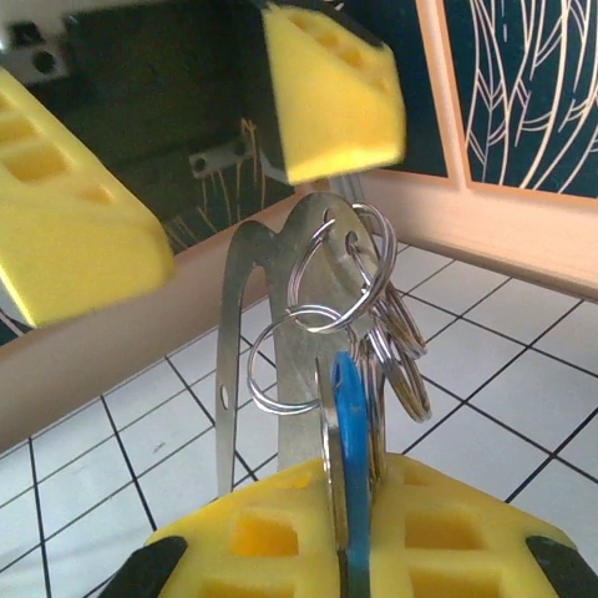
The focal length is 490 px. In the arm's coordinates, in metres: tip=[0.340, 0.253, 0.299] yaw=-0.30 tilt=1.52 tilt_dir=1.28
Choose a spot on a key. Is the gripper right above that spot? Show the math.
Key: at (346, 449)
Going straight down, the gripper lands: below the image
Gap right in the image ≈ 0.006 m
Gap up in the image ≈ -0.016 m, after correcting for the viewing angle (in raw pixels, the point is above the landing spot)
Image right, in the arm's axes = (cos(yaw), sin(yaw)) = (cos(-0.30), sin(-0.30)) = (0.955, -0.296)
Image up, in the arm's axes = (-sin(yaw), cos(yaw)) = (0.296, 0.955)
Move = gap right × image right + gap up × image up = 0.006 × (0.955, -0.296) + (-0.016) × (0.296, 0.955) = (0.001, -0.017) m
New position = tip + move = (0.340, 0.253) + (0.001, -0.017) = (0.341, 0.236) m
Distance to move = √(0.001² + (-0.017)²) = 0.017 m
Lined up (within 0.02 m)? 0.017 < 0.02, so yes
